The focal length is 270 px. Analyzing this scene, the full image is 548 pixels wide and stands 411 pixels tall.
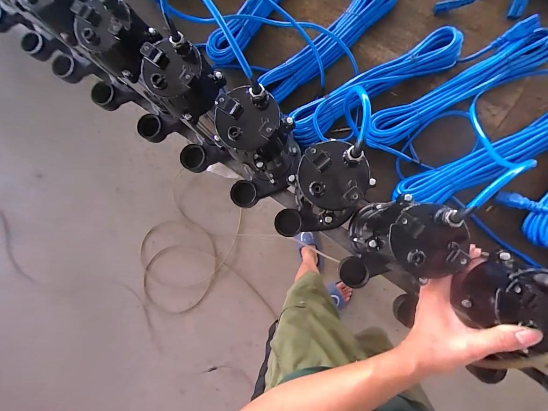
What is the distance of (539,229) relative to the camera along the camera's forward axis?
1.490 feet

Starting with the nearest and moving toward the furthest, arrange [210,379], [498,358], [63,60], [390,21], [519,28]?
[498,358]
[519,28]
[390,21]
[63,60]
[210,379]

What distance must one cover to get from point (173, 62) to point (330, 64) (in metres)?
0.318

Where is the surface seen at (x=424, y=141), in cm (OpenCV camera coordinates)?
(29.3, -12.5, 52.2)

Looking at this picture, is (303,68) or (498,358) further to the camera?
(303,68)

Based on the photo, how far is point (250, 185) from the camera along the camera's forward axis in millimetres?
526

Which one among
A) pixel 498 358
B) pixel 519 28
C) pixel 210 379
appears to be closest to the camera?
pixel 498 358

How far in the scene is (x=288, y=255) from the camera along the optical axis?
4.577 feet

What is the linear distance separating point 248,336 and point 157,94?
1.249 meters

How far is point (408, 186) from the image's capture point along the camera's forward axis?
49.3 centimetres

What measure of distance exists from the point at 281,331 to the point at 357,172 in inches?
15.98

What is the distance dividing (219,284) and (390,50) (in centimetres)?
121.7

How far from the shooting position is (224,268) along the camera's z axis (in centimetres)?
137.9

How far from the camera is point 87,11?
1.242 feet

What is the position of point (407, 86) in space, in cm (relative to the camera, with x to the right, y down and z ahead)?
(26.5, -23.7, 53.4)

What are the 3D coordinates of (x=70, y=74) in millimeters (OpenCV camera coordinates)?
(-483, -313, 636)

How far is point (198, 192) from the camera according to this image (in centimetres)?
134.2

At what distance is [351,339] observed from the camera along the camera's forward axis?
0.557 meters

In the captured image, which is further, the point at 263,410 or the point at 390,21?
the point at 390,21

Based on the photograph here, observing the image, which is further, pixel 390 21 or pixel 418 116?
pixel 390 21

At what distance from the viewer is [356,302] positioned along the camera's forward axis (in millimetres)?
1271

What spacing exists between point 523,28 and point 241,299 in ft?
4.415

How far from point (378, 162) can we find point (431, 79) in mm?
194
